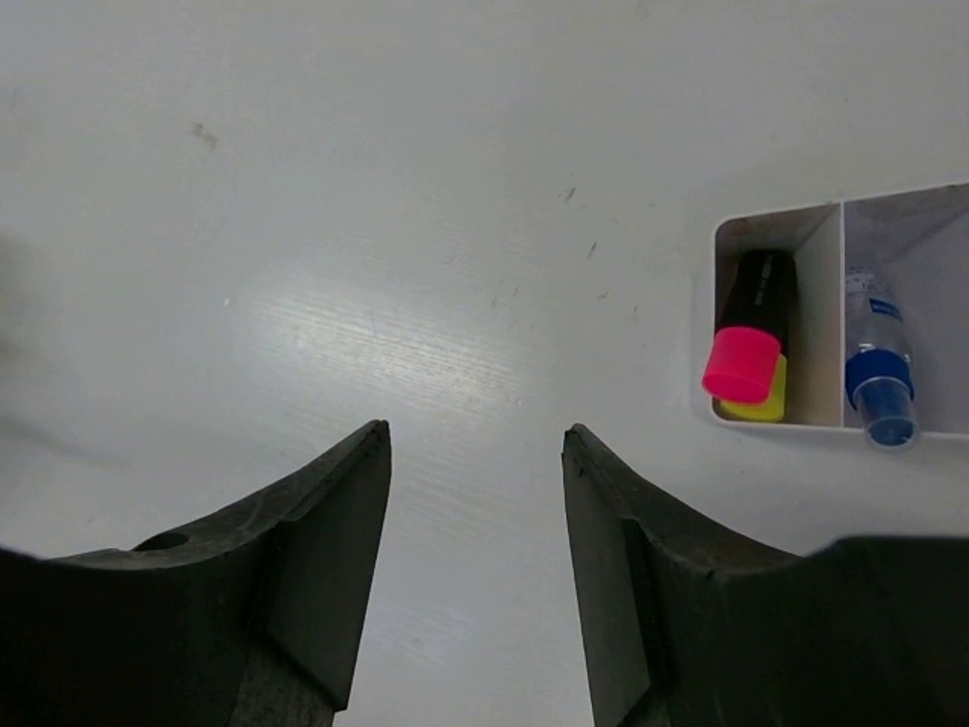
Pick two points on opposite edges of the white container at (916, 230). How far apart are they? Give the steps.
Actual span ≈ 9.1 cm
Opposite edges: (838, 203), (838, 429)
Apparent span = 429 − 203 = 226 px
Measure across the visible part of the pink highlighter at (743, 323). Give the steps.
Actual span ≈ 2.7 cm
Opposite edges: (721, 317), (784, 334)
Apparent span = √((784 − 721)² + (334 − 317)²) = 65 px
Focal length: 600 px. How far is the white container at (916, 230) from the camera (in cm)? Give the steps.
Depth = focal length × actual span / apparent span = 600 × 9.1 / 226 = 24.2 cm
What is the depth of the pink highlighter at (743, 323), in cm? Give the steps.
Depth = focal length × actual span / apparent span = 600 × 2.7 / 65 = 24.9 cm
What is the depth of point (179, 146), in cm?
41.4
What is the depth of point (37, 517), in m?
0.41
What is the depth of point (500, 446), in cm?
34.8
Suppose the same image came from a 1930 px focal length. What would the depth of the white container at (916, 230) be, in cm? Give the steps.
Depth = focal length × actual span / apparent span = 1930 × 9.1 / 226 = 77.7 cm
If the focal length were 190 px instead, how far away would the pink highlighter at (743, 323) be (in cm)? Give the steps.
Depth = focal length × actual span / apparent span = 190 × 2.7 / 65 = 7.9 cm
